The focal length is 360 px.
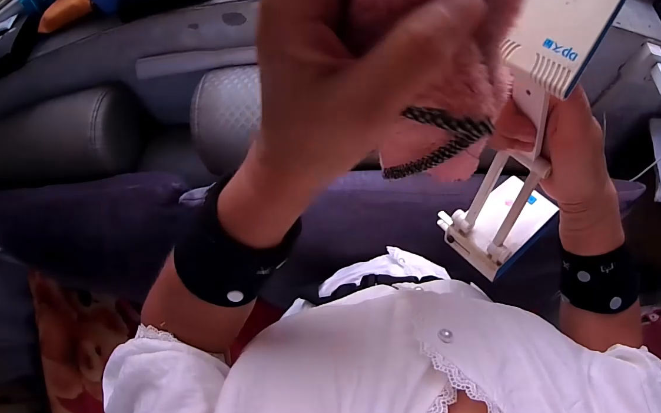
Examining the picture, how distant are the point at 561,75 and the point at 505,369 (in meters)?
0.162

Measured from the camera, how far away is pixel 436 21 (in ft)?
0.275

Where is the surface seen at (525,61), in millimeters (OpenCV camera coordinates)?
(93, -74, 150)

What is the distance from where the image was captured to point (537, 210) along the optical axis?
11.16 inches

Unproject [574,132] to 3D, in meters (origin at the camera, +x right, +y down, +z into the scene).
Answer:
(0.130, -0.041, 0.160)

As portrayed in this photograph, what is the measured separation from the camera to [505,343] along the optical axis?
191 millimetres

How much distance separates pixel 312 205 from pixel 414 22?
0.381 m

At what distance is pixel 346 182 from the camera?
1.491ft

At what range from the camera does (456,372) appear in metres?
0.167

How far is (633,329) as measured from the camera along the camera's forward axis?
214 millimetres

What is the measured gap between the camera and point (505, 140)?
204 mm

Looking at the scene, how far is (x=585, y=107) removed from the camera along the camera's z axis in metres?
0.152

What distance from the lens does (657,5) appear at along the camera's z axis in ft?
1.145

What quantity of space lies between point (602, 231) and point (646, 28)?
43.2 cm

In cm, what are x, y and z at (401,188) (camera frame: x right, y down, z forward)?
(8.9, -2.3, 45.1)
